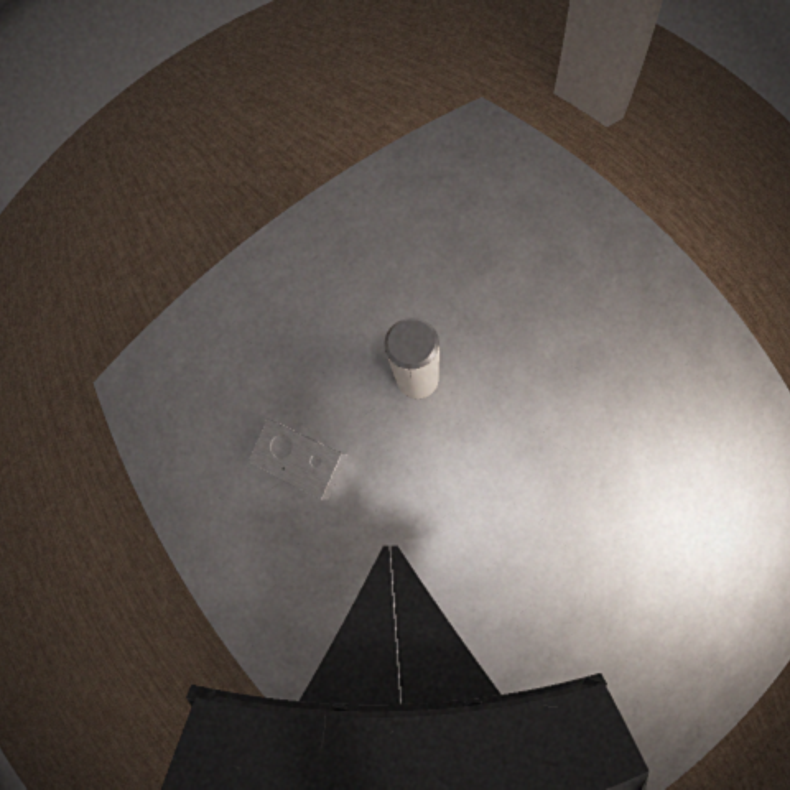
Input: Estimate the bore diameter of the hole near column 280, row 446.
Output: 0.03 metres
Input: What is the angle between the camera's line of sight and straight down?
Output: 15°
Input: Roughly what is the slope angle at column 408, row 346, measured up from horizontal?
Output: 0°
